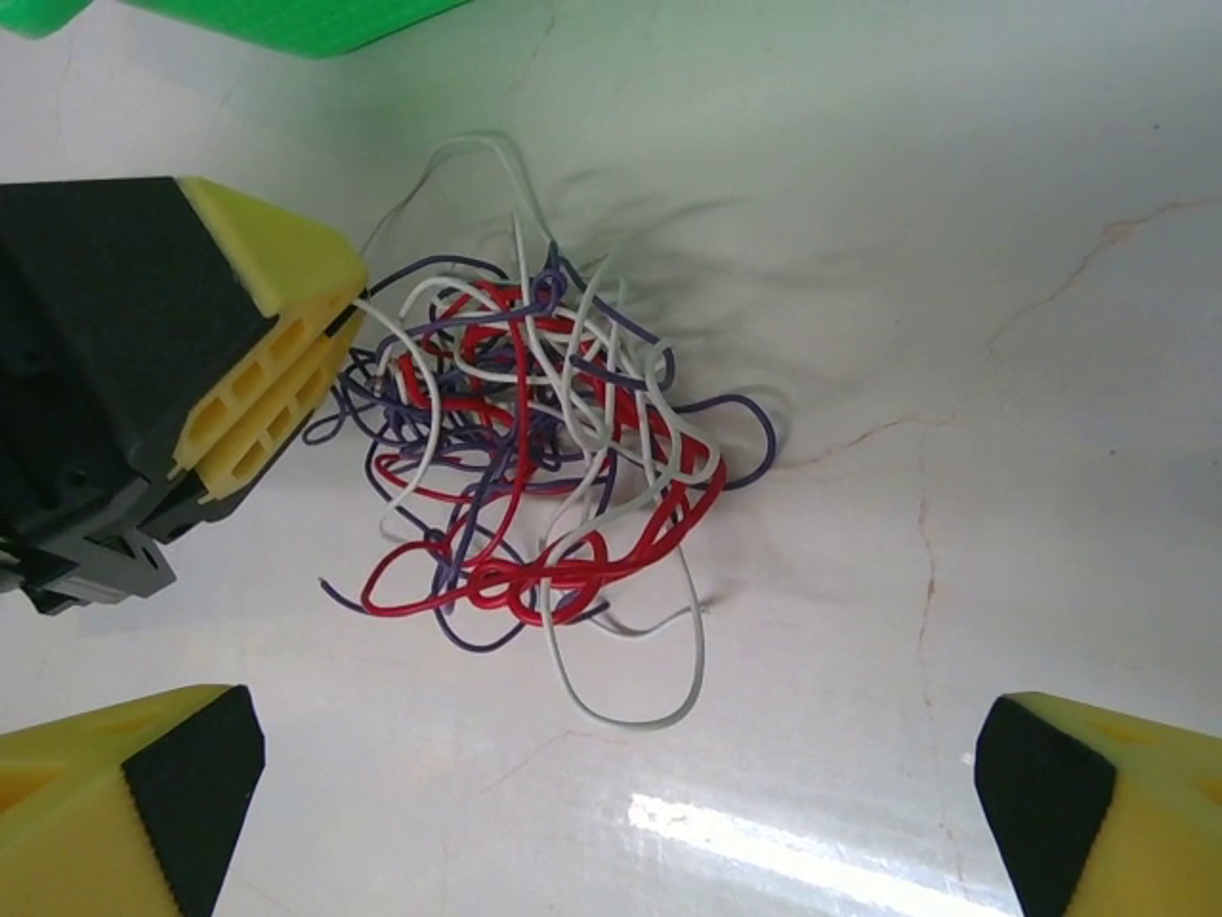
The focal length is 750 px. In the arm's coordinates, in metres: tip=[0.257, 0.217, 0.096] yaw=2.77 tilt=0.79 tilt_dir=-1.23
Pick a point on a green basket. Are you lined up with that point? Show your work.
Green basket: pixel (298, 27)
Where the gripper would land if lowered straight down: (832, 643)
Error right in the image ≈ -0.155 m
Error up in the image ≈ 0.184 m
Image right, in the arm's axes = (cos(yaw), sin(yaw)) = (cos(2.77), sin(2.77)) = (-0.932, 0.363)
Image up, in the arm's axes = (-sin(yaw), cos(yaw)) = (-0.363, -0.932)
Move = error right · image right + error up · image up = -0.155 · (-0.932, 0.363) + 0.184 · (-0.363, -0.932) = (0.078, -0.228) m
New position = tip + move = (0.257, 0.217) + (0.078, -0.228) = (0.335, -0.011) m
Length of the move = √(0.078² + (-0.228)²) = 0.241 m
Lined up (within 0.02 m)? 0.241 ≥ 0.02, so no
